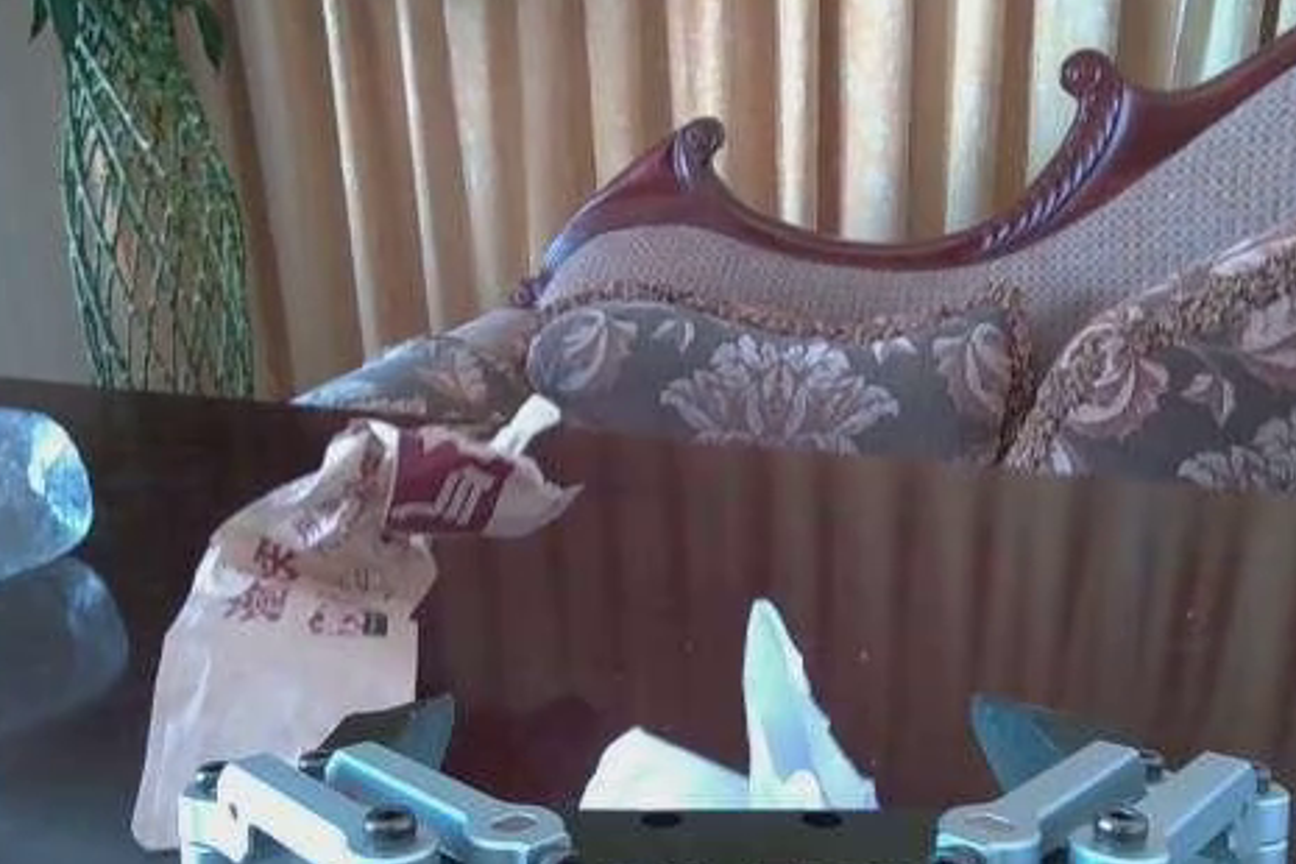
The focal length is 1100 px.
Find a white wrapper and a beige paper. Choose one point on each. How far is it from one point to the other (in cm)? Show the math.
White wrapper: pixel (784, 728), depth ≈ 23.6 cm
Beige paper: pixel (316, 583), depth ≈ 33.0 cm
Difference in the image plane ≈ 13.3 cm
Depth difference = 33.0 - 23.6 = 9.4 cm
Total distance = √(difference in the image plane² + depth difference²) = √(13.3² + 9.4²) = 16.3 cm
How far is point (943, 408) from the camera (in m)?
1.415
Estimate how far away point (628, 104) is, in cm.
228.7
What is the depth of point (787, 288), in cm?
162.5
